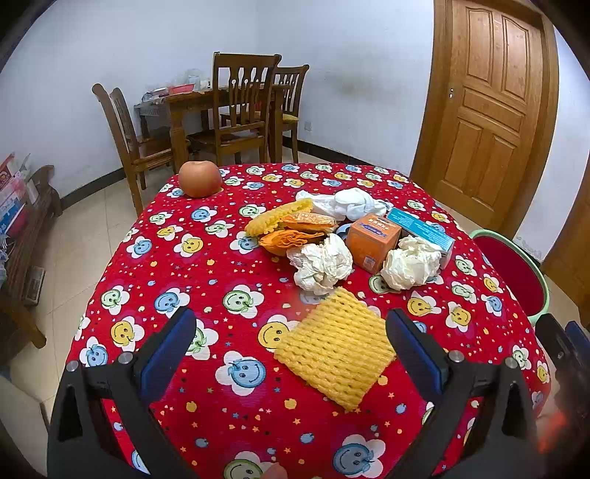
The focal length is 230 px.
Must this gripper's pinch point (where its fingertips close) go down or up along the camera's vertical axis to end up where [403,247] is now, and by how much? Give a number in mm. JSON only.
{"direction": "up", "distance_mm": 32}

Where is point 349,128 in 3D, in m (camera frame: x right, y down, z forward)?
(0.492, -1.004, 1.753)

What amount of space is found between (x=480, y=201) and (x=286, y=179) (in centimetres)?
177.5

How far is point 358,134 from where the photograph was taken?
1713 mm

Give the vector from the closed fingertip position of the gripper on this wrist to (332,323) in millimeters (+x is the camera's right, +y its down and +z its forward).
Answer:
(31, 27, 36)

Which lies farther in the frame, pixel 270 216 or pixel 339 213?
pixel 339 213

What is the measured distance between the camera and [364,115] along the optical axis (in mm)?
1575

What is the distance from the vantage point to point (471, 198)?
137.3 centimetres

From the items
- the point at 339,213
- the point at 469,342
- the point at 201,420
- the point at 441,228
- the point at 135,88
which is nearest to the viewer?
the point at 201,420

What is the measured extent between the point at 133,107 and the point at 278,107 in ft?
4.780

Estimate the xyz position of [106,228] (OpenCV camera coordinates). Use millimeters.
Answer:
(-1313, -109, 1206)

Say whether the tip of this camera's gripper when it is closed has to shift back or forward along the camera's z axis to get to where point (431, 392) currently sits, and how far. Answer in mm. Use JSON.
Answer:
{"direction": "back", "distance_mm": 75}

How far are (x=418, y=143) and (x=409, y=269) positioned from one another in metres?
1.619

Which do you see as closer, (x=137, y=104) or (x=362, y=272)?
(x=362, y=272)

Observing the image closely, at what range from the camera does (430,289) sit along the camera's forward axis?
22.1 centimetres

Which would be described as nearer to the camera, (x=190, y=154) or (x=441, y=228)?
(x=441, y=228)

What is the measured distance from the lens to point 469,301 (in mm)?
200

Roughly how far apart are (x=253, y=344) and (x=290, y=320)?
38 mm

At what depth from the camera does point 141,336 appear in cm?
16.0

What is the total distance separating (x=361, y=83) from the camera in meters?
1.432

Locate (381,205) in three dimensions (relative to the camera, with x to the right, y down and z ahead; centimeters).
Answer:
(12.8, -5.6, 30.9)

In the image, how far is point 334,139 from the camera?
1912mm

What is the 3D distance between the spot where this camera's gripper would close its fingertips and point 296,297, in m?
0.083

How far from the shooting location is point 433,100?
43.67 inches

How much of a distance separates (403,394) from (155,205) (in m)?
0.426

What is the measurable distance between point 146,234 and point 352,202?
286 millimetres

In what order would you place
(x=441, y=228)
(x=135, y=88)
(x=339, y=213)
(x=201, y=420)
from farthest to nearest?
(x=135, y=88) > (x=441, y=228) > (x=339, y=213) > (x=201, y=420)
